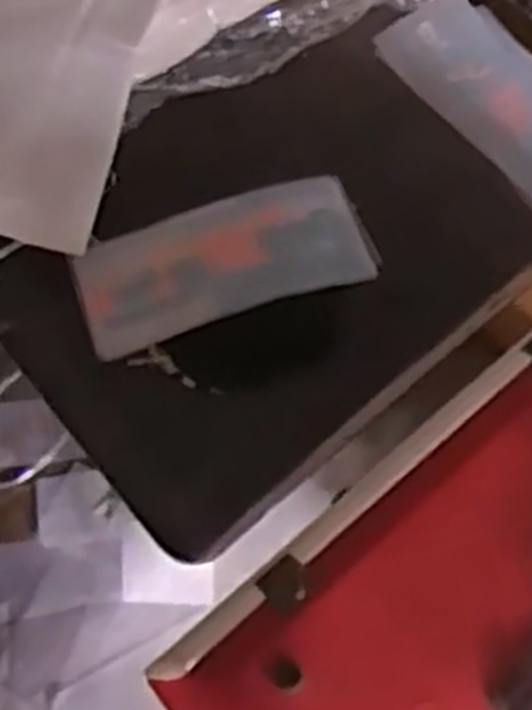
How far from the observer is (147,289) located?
844mm

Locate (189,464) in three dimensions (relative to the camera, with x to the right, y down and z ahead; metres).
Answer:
(-0.058, 0.080, 0.797)

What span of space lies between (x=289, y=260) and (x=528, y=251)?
0.209 meters

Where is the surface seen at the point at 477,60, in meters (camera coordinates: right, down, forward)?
(0.208, -0.288, 0.983)

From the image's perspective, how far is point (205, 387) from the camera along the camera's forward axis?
32.29 inches

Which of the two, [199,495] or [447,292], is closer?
[199,495]

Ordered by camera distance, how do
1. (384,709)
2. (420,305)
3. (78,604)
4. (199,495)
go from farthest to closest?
(78,604) → (420,305) → (199,495) → (384,709)

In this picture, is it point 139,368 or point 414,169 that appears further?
point 414,169

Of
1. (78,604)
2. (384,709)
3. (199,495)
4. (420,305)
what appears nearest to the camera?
(384,709)

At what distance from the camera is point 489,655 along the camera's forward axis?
0.574m

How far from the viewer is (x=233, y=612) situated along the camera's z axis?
0.594 meters

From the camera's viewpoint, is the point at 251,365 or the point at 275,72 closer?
the point at 251,365

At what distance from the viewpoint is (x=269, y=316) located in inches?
33.01

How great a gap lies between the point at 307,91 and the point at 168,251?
8.36 inches

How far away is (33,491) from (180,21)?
2.980 ft

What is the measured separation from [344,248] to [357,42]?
21.6 cm

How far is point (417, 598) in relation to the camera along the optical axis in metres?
0.586

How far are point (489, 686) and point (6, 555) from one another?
1137 millimetres

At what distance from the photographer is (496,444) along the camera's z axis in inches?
24.69

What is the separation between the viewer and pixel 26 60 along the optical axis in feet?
2.773

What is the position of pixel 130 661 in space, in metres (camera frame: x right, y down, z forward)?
(-0.190, 0.424, 1.538)

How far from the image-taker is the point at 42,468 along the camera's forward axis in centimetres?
161.5

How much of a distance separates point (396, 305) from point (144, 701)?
2.838ft
